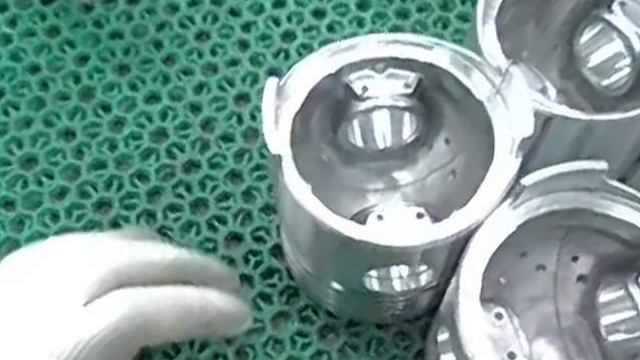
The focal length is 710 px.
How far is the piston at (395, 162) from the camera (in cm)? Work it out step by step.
Edges: (395, 33), (395, 321)
Real span: about 11.4 cm
Span in pixels = 321 - 33 = 288 px
Depth = focal length * real span / span in pixels = 710 * 11.4 / 288 = 28.1 cm
